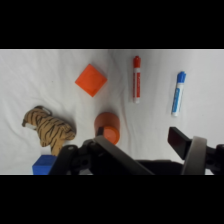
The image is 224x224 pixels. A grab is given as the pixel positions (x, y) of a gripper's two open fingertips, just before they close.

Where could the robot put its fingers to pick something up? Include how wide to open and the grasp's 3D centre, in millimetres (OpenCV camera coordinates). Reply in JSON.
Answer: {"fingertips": [[171, 94], [183, 94]], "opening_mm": 38, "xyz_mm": [188, -55, 351]}

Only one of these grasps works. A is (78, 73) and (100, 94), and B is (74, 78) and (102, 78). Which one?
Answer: A

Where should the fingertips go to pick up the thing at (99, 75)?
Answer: [[80, 70], [103, 91]]

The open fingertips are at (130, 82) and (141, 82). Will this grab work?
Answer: Yes

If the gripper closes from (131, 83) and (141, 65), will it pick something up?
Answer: No

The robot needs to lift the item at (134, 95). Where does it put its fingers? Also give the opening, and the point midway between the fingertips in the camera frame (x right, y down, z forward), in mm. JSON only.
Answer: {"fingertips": [[129, 80], [142, 80]], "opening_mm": 38, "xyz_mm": [66, -91, 334]}

